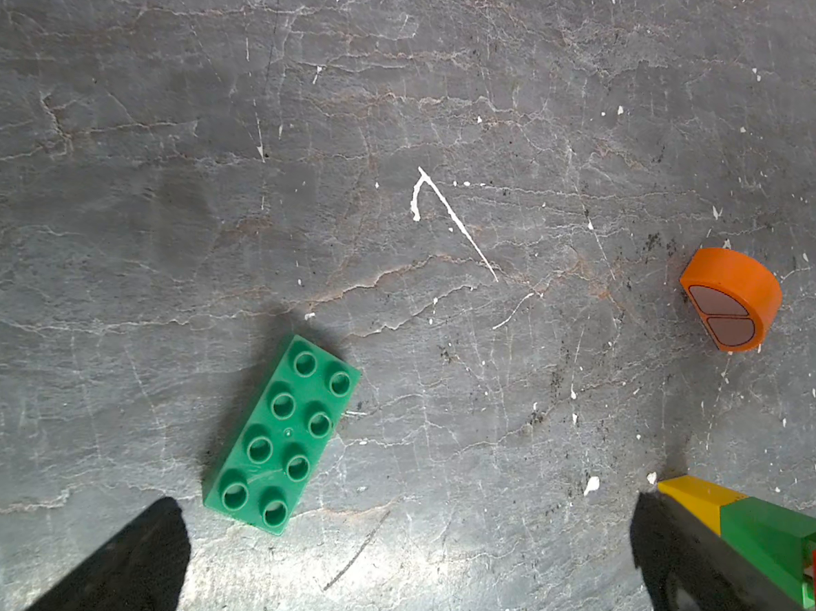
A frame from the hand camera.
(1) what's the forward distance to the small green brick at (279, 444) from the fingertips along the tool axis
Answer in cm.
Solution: 6.5cm
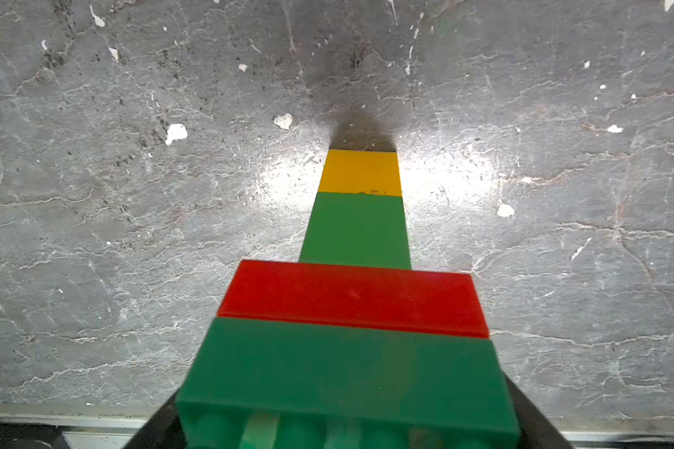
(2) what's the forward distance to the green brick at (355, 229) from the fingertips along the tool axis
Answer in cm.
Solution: 3.7cm
